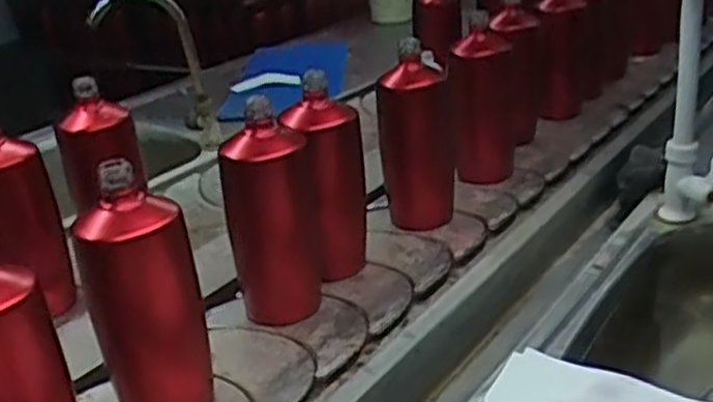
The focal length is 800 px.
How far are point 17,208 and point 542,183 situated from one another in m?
0.611

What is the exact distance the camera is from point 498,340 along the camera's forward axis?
77.0 cm

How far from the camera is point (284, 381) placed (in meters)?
0.669

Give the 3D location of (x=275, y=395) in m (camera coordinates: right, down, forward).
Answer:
(-0.066, 0.158, 0.646)

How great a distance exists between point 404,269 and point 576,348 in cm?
19.2

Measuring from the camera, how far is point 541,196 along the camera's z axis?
0.992m

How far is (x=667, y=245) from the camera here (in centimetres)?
87.2

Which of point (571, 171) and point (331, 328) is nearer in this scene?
point (331, 328)

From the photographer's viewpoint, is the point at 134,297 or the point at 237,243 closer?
the point at 134,297

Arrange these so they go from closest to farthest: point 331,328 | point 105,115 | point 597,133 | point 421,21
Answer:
point 331,328, point 105,115, point 597,133, point 421,21

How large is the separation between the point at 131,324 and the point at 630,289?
0.516 metres

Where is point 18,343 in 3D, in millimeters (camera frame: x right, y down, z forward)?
(-215, 90, 506)

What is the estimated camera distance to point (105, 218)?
0.587 meters

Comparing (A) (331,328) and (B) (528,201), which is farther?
(B) (528,201)

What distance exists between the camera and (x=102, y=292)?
0.599 m

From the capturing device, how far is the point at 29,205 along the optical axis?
31.03 inches

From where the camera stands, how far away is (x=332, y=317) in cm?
75.7

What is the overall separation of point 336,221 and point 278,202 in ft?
0.314

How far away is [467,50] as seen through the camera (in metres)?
1.082

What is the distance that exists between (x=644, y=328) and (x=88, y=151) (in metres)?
0.641

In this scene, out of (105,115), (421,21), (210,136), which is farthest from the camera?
(421,21)

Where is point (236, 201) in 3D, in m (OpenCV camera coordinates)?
(-0.112, 0.000, 0.743)

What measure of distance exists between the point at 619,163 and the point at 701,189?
6.49 inches
